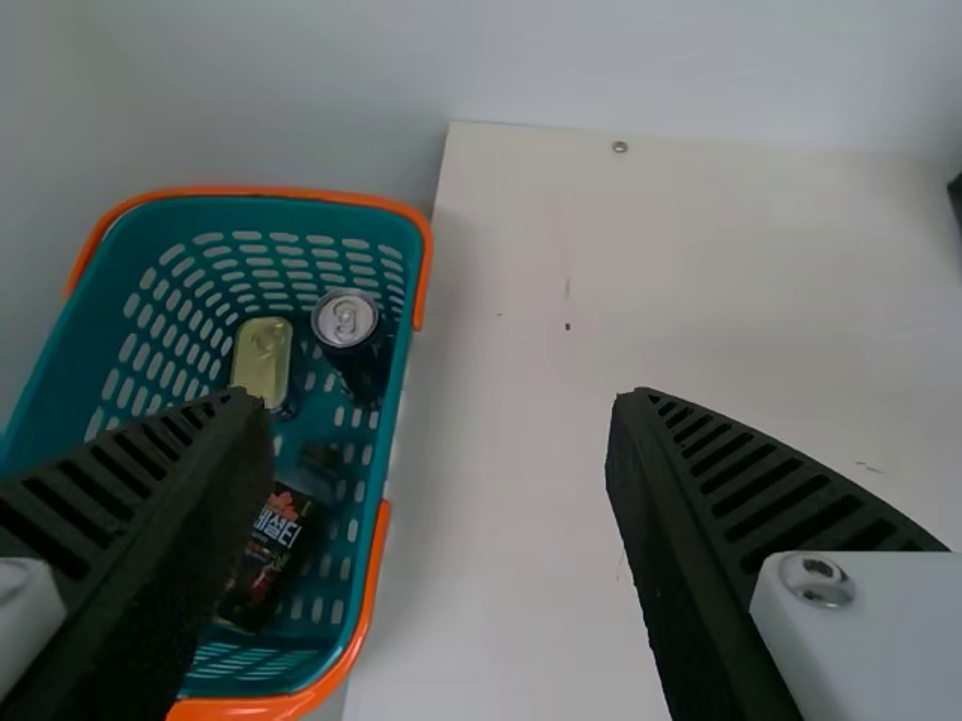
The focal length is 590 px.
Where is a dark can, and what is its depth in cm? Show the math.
Pixel: (346, 319)
Edges: (328, 359), (387, 335)
Apparent size = √((387 − 328)² + (359 − 335)²) = 64 px
Actual size ≈ 5.1 cm
Depth = focal length × actual size ÷ apparent size = 590 × 5.1 ÷ 64 = 47.0 cm
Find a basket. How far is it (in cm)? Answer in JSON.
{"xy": [185, 263], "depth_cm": 53.6}
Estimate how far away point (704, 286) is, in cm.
50.4
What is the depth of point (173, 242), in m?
0.52
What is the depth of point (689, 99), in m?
0.54
